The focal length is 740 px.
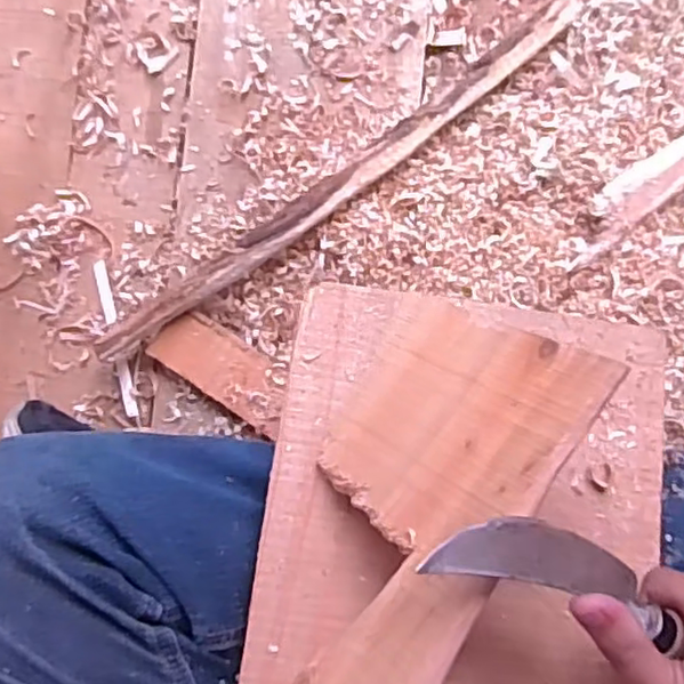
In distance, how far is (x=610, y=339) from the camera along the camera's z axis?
398mm

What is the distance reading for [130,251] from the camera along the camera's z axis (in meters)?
0.557

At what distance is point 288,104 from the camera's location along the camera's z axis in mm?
564

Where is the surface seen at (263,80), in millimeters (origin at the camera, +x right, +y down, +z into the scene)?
(-60, -200, 564)

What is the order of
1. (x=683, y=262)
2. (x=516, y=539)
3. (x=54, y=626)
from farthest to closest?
(x=683, y=262), (x=54, y=626), (x=516, y=539)

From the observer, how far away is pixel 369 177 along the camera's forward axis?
54.5cm

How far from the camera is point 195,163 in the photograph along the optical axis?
1.842 feet

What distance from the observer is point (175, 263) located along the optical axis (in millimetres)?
556

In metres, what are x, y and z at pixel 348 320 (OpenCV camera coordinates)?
(0.004, -0.011, 0.389)

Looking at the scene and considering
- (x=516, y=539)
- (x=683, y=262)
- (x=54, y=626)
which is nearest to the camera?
(x=516, y=539)

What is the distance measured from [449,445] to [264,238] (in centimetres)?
27.3

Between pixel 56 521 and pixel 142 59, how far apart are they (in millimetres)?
377

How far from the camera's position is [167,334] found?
0.545 metres

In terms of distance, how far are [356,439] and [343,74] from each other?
33.0cm

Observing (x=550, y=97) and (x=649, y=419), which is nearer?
(x=649, y=419)

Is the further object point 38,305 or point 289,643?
point 38,305

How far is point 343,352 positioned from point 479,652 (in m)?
0.161

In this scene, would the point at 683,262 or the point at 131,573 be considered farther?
the point at 683,262

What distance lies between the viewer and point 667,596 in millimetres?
310

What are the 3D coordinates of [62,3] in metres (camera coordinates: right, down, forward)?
(-0.213, -0.257, 0.559)

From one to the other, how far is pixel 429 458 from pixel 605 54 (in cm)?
39.9

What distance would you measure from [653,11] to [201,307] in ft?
1.347

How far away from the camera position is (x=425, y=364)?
1.132 feet
